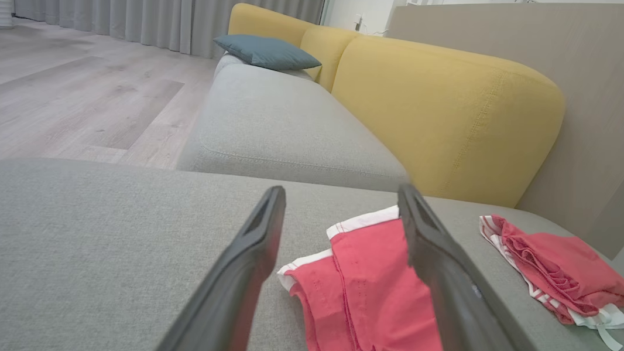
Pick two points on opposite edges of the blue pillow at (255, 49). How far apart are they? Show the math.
Real size ≈ 65.6 cm
Opposite edges: (214, 40), (320, 64)
Apparent size = sqrt((320 - 214)^2 + (64 - 40)^2) = 109 px
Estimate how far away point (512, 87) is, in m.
0.648
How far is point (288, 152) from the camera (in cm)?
64.0
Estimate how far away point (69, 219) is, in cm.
26.9
